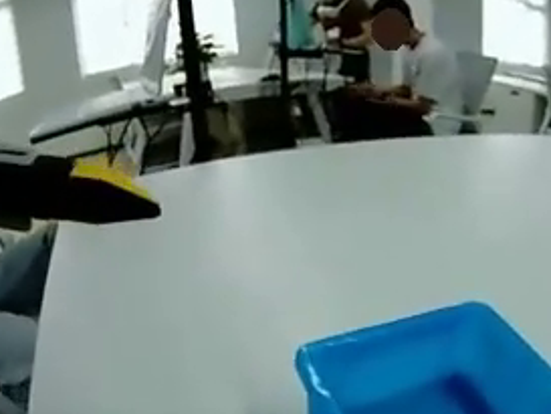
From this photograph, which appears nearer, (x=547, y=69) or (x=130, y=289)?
(x=130, y=289)

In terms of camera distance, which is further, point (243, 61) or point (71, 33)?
point (243, 61)

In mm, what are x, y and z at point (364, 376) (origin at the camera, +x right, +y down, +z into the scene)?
(49, 91, 216)

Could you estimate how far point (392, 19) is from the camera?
6.119 ft

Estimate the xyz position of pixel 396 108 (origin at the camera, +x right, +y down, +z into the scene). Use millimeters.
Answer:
(608, -520, 2088)

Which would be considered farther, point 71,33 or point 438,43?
point 71,33

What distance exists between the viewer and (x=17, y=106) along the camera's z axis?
12.218 feet

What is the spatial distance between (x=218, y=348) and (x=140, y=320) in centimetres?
7.8

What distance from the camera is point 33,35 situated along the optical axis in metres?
3.56

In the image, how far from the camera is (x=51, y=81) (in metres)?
3.77

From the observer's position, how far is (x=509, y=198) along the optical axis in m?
0.54

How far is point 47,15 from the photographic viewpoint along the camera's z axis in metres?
3.54

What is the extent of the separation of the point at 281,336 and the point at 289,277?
0.08 m

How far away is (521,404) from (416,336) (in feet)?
0.24

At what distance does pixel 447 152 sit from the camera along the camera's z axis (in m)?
0.75

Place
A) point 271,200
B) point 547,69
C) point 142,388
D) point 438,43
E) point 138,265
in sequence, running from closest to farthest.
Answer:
1. point 142,388
2. point 138,265
3. point 271,200
4. point 438,43
5. point 547,69

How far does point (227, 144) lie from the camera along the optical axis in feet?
9.23

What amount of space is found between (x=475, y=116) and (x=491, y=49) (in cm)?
337.0

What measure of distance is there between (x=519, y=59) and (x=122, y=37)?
15.209ft

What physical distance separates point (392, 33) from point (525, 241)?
1.75 m

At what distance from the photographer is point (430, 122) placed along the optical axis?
2.01m

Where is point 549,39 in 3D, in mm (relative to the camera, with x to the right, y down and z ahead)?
(3640, -2477, 4628)

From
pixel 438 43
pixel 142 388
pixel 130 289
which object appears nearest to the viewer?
pixel 142 388
